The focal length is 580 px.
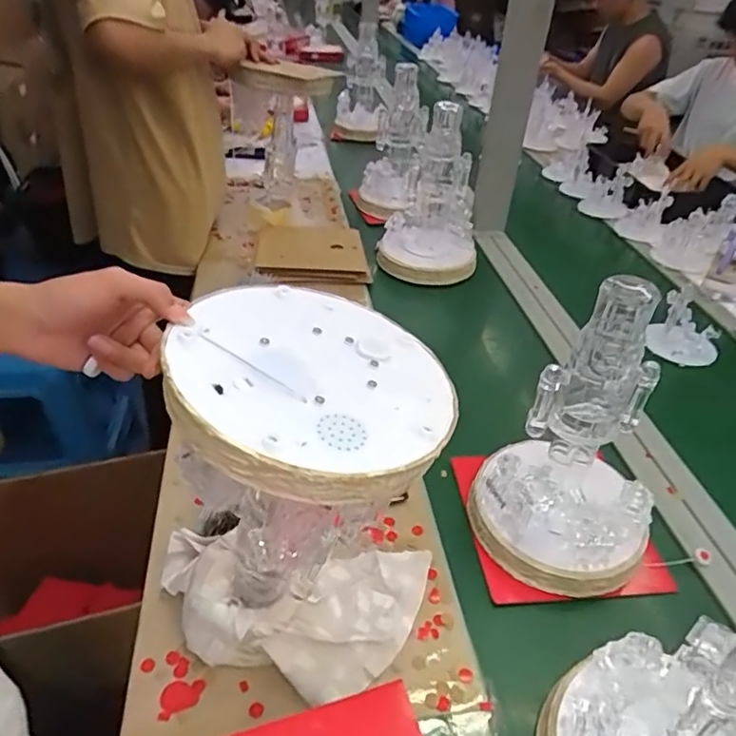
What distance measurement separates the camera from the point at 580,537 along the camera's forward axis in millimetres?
629

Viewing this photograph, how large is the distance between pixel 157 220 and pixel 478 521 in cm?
86.3

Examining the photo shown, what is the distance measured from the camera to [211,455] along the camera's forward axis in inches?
14.09

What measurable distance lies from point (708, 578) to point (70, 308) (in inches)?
28.91

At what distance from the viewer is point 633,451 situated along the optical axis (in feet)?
2.74

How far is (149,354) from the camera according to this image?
439 millimetres

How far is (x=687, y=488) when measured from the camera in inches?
30.92

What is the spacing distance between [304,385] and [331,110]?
1981 millimetres

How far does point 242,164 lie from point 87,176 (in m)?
0.97

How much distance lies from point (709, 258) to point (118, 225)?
4.086 ft

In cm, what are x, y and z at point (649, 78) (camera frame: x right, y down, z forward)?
(84.6, -86.9, 173.9)

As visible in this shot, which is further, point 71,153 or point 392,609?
point 71,153

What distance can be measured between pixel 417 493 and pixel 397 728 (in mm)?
295

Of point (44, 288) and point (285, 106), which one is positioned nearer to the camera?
point (44, 288)

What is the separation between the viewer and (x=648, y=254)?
4.563 feet

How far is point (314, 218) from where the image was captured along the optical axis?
1.42 meters

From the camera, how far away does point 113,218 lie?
1.13 metres

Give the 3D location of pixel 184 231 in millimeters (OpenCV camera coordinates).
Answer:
(-372, -277, 1179)

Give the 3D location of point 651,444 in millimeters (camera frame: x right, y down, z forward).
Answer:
(407, 110, 832)

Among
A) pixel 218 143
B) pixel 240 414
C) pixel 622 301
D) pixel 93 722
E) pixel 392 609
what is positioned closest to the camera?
pixel 240 414

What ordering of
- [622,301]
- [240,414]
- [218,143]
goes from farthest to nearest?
1. [218,143]
2. [622,301]
3. [240,414]

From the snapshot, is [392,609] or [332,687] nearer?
[332,687]

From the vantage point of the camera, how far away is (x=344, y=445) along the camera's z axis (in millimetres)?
367
